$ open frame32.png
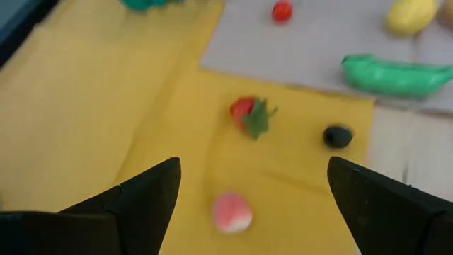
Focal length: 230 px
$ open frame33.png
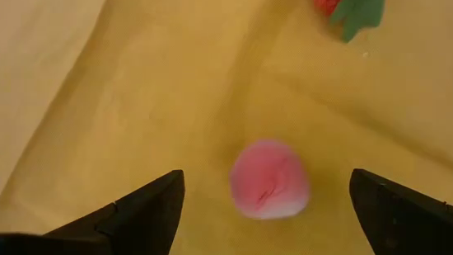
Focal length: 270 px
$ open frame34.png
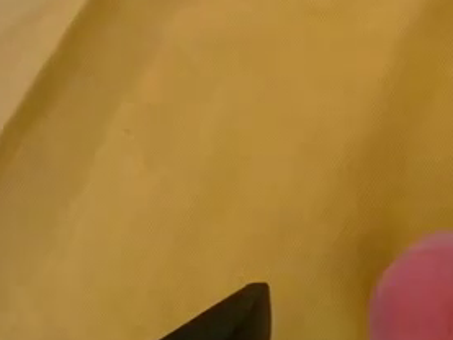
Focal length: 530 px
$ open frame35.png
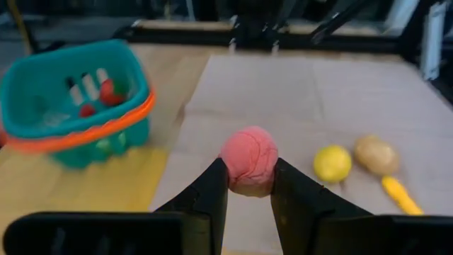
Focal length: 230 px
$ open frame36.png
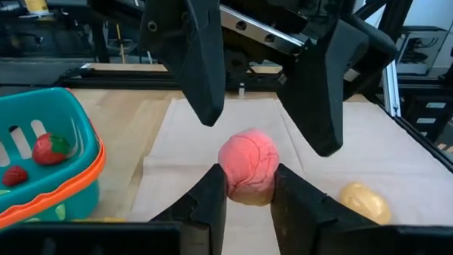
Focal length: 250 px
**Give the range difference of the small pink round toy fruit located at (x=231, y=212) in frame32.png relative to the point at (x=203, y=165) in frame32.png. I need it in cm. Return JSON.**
{"result_cm": -3.7}

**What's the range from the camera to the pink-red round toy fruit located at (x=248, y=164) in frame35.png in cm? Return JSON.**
{"result_cm": 9.3}

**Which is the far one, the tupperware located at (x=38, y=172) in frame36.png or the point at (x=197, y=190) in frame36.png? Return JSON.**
{"result": "tupperware located at (x=38, y=172) in frame36.png"}

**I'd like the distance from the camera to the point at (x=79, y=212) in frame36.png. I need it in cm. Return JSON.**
{"result_cm": 26.5}

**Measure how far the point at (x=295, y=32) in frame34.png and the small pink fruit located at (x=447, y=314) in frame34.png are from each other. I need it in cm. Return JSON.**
{"result_cm": 7.4}

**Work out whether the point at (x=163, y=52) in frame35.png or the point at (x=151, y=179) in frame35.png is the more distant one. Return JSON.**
{"result": "point at (x=163, y=52) in frame35.png"}

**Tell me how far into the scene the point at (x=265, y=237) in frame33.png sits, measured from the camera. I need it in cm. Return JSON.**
{"result_cm": 11.1}

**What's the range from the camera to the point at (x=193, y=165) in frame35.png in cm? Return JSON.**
{"result_cm": 30.8}

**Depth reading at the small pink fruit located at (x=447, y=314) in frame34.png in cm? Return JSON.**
{"result_cm": 8.5}

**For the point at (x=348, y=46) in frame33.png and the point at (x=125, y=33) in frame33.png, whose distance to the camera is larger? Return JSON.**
{"result": "point at (x=125, y=33) in frame33.png"}

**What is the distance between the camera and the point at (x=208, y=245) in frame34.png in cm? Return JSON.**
{"result_cm": 12.3}

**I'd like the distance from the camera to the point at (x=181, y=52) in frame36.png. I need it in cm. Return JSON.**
{"result_cm": 13.1}

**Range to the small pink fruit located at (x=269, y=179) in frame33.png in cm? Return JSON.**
{"result_cm": 9.7}

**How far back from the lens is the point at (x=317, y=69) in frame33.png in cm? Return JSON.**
{"result_cm": 11.9}

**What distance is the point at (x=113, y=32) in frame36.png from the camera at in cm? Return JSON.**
{"result_cm": 221.6}

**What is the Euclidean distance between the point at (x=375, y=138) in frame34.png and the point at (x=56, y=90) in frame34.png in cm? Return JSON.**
{"result_cm": 8.0}

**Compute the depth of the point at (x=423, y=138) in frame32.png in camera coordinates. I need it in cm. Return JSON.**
{"result_cm": 20.8}

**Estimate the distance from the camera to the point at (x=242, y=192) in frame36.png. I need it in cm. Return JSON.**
{"result_cm": 9.3}

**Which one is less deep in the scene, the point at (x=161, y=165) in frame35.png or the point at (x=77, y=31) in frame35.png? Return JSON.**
{"result": "point at (x=161, y=165) in frame35.png"}

